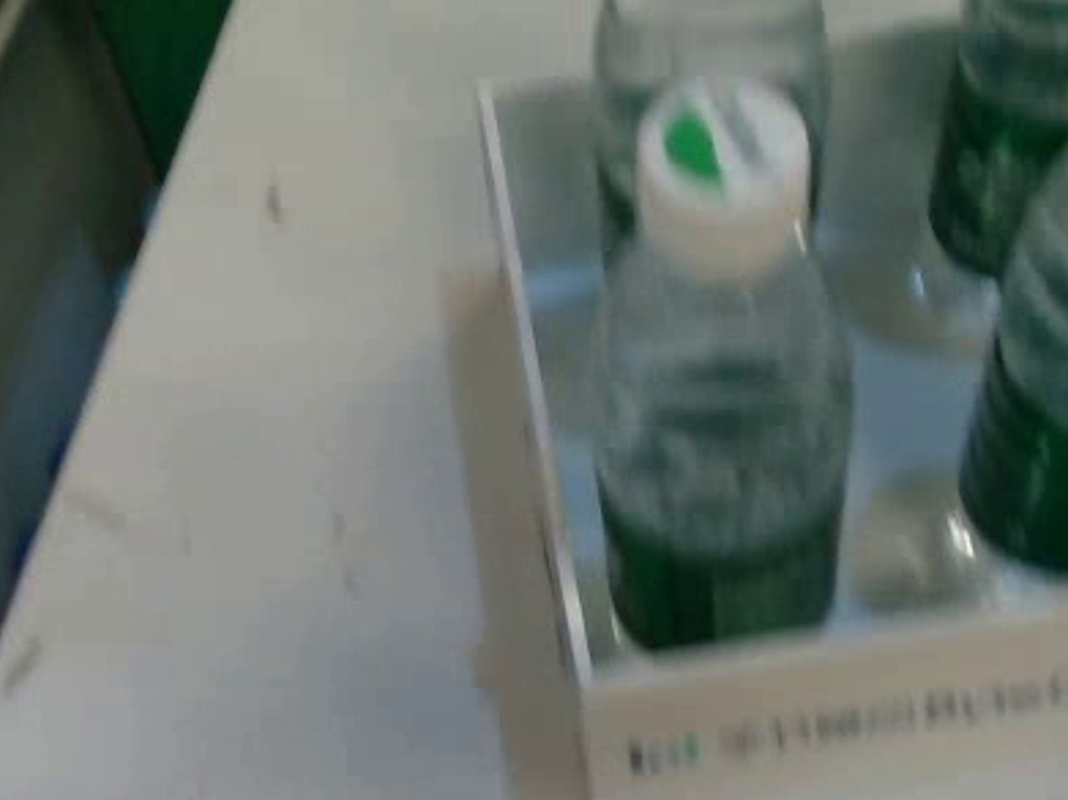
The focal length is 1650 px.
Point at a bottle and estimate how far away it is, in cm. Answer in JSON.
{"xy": [722, 342], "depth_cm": 32.9}
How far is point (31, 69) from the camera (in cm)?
90.6
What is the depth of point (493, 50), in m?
0.61
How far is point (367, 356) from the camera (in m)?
0.54
